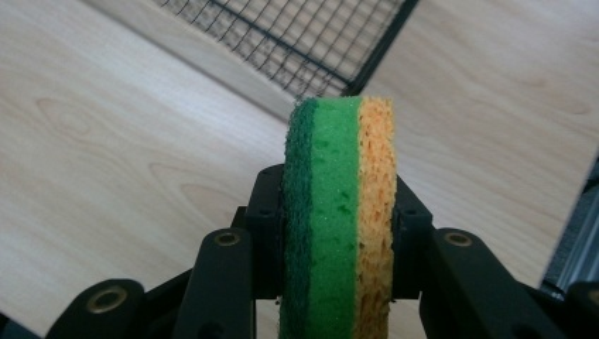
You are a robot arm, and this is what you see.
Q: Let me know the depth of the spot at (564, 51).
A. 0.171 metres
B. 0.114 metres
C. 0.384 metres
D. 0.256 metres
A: D
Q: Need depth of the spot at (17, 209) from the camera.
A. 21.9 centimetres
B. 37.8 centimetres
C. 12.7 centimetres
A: A
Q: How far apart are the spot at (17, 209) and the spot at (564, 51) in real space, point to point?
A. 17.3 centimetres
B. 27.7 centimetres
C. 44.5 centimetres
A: C
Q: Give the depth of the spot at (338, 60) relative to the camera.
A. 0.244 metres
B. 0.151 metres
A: A
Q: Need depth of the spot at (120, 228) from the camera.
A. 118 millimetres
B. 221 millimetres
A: B
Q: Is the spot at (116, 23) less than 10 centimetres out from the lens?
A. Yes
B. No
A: B
